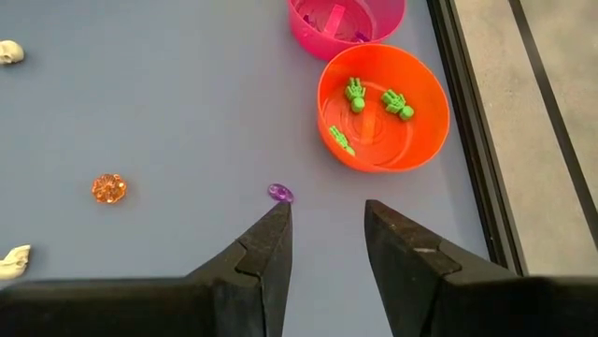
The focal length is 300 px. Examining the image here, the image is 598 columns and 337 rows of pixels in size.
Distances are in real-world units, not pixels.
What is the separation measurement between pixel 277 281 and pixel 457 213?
0.864 ft

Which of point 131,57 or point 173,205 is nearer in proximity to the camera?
point 173,205

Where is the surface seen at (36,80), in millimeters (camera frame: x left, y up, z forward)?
(222, 73, 257)

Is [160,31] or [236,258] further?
[160,31]

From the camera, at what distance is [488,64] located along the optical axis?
4.630ft

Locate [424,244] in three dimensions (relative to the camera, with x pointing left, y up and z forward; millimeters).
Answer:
(-30, -18, 71)

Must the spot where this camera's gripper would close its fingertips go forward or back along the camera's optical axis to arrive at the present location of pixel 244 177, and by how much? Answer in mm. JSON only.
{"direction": "forward", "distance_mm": 154}

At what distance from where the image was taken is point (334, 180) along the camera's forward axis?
27.6cm

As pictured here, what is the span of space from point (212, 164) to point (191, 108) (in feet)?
0.185

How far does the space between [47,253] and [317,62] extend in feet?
0.920

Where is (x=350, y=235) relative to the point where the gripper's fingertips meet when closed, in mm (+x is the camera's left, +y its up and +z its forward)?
(-36, -41, 156)

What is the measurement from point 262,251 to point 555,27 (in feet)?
7.016

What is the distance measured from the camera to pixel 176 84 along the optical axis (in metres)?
0.277

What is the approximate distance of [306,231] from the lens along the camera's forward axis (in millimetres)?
259

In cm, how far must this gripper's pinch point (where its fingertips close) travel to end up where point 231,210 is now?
16.0

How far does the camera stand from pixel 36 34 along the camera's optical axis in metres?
0.268

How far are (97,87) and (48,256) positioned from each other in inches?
5.61

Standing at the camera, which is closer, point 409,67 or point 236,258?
point 236,258

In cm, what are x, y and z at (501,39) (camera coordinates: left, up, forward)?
(-99.6, 62.1, 146.8)

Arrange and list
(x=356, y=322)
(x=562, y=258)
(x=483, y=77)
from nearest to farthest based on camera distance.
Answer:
(x=356, y=322) → (x=562, y=258) → (x=483, y=77)

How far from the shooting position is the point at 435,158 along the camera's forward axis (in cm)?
30.1

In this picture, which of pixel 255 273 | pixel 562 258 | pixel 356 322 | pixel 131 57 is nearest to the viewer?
pixel 255 273

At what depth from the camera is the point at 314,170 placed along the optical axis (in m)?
0.276

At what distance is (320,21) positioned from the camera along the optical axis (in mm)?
321

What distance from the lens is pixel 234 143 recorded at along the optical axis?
27.1cm

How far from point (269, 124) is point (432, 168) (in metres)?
0.164

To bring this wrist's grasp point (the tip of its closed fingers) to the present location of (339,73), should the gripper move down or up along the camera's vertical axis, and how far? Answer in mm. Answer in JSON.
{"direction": "up", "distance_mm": 105}
